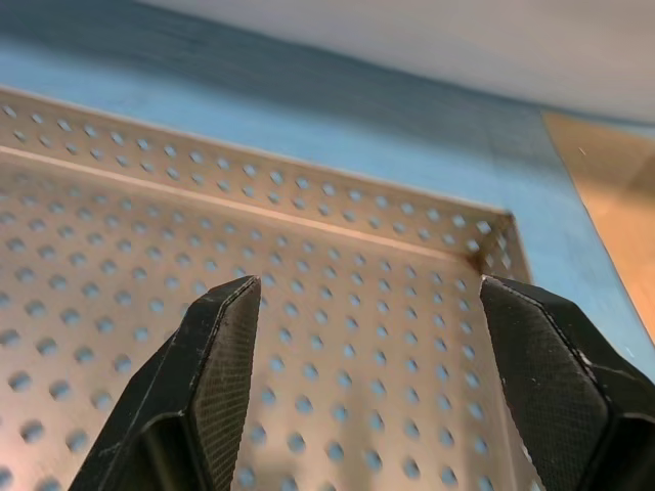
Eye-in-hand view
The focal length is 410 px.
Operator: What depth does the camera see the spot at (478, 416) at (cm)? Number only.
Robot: 16.9
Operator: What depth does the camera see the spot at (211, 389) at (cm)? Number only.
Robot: 6.6
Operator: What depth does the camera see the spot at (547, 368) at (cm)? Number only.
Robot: 7.2
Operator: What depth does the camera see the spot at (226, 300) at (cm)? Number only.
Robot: 8.0
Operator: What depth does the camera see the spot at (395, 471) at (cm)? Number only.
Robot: 14.9
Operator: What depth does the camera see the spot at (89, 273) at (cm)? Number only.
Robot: 18.5
